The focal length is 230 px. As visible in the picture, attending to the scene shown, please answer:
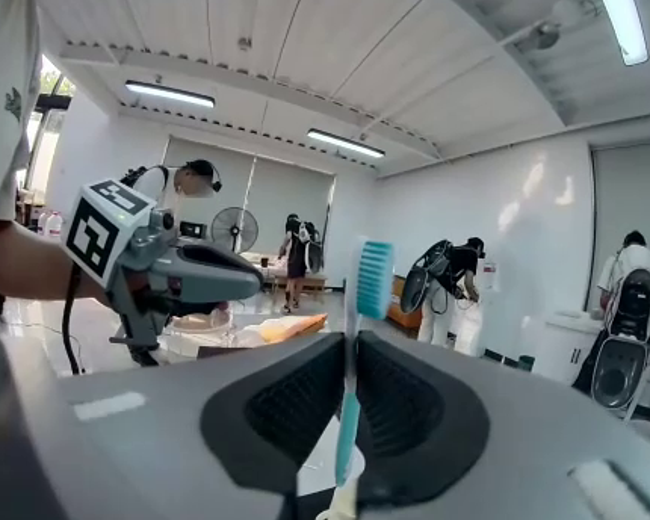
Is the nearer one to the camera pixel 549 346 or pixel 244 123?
pixel 549 346

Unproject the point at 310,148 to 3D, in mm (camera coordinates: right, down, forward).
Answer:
(-322, -2189, 4191)

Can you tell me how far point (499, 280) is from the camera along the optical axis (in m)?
2.25

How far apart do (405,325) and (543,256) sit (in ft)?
6.03

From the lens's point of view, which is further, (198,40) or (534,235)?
(534,235)

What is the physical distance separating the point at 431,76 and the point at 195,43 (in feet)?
7.53

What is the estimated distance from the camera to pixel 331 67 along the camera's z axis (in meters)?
1.69

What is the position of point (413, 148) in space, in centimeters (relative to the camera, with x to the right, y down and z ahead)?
(122.1, -152.8, 276.5)

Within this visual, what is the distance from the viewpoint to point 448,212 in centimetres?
301.1

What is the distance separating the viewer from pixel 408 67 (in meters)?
1.46

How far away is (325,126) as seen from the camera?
3051mm

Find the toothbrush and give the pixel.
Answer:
(346, 419)

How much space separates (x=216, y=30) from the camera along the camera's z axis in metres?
1.31

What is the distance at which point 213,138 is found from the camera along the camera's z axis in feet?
12.21

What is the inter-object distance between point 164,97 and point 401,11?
11.686 feet

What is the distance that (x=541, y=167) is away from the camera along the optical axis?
168.8 centimetres

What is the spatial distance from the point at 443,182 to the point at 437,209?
43.9cm
